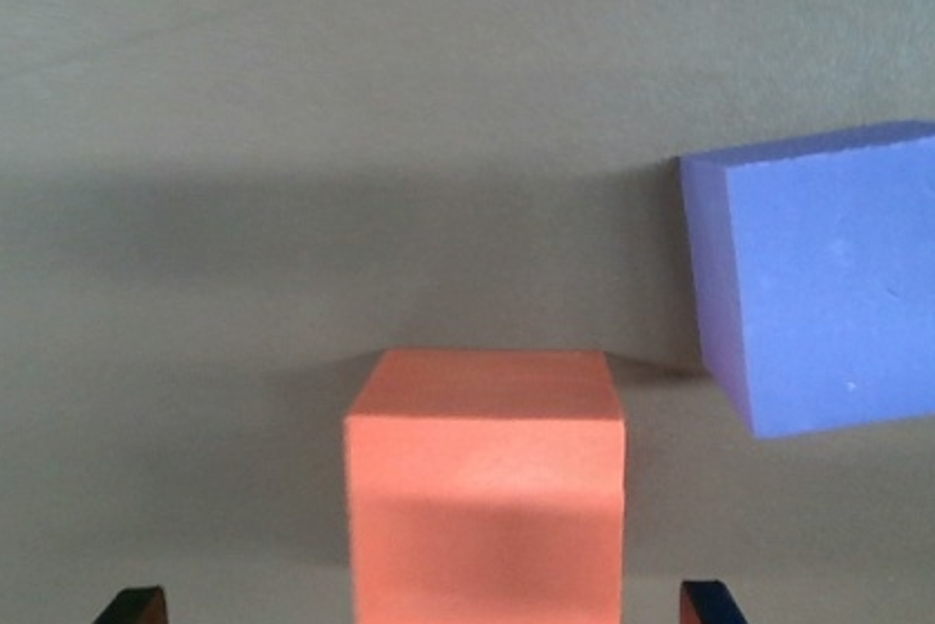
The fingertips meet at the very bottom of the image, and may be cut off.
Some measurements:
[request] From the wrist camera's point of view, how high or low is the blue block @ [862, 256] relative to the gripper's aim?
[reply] 2.5 inches up
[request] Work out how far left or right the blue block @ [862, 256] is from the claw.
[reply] 3.6 inches to the right
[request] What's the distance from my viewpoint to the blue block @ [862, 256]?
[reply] 7.1 inches
